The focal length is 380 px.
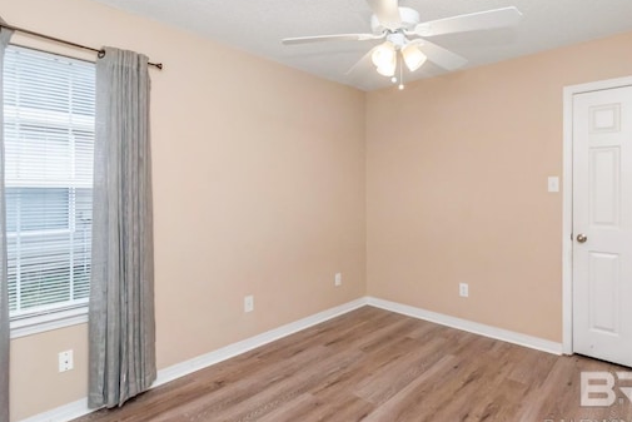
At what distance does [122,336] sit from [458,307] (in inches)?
111

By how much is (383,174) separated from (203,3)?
2.48m

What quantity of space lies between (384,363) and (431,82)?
8.63 ft

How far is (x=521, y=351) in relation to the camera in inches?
119

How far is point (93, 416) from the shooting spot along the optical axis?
233 cm

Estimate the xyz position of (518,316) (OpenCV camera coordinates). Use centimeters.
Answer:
(175, 90, 319)

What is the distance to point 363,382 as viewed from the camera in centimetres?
264

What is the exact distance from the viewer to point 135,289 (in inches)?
96.4

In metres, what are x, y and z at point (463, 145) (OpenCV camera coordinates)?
(1.38, -0.61, 3.49)

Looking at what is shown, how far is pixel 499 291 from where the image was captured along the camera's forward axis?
330 centimetres

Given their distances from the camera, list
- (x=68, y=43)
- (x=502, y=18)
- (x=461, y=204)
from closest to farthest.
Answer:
(x=502, y=18) → (x=68, y=43) → (x=461, y=204)

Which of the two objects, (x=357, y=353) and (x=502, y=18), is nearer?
(x=502, y=18)

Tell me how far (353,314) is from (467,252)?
53.1 inches

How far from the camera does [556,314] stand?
2972mm

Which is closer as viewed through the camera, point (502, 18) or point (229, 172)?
point (502, 18)

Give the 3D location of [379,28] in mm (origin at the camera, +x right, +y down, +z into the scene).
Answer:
(336, -950, 1963)

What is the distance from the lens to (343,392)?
2.52 m

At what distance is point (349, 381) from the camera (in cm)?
266

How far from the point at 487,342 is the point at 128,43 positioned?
11.6 ft

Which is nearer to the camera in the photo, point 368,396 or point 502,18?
point 502,18

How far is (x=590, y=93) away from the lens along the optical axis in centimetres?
275

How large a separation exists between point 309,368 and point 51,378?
5.20ft

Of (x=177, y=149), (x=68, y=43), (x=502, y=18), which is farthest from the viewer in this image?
(x=177, y=149)
